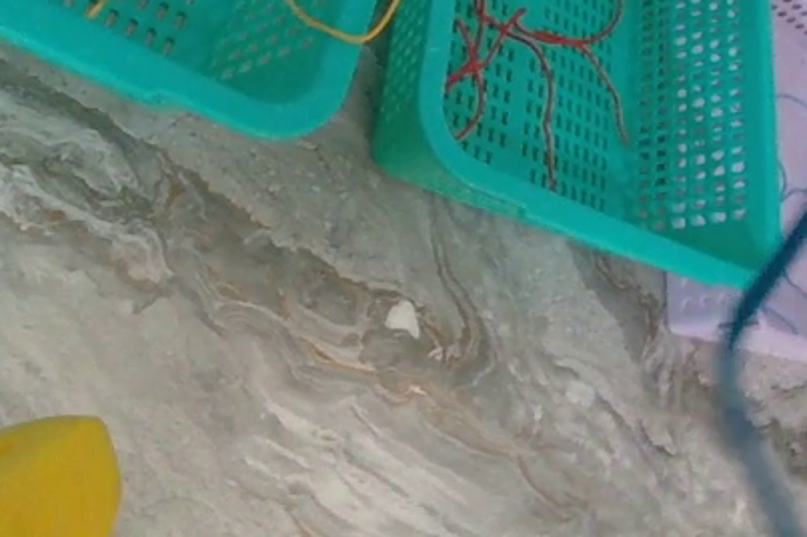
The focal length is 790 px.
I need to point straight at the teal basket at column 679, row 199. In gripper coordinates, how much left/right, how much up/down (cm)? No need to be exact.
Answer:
11 to the right and 17 down
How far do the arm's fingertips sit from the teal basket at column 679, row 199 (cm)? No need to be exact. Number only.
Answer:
43
